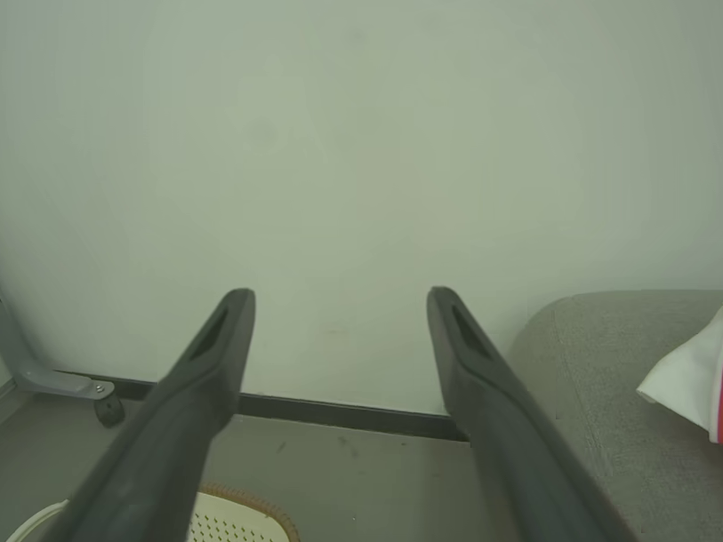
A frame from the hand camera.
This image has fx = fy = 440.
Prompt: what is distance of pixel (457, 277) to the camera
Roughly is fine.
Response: 59 centimeters

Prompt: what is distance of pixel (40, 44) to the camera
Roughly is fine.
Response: 56 centimeters

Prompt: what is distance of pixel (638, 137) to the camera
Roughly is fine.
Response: 46 centimeters

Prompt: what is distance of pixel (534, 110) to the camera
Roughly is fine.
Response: 48 centimeters

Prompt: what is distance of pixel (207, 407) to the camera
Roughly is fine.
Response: 8 centimeters

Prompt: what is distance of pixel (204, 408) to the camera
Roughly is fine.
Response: 8 centimeters

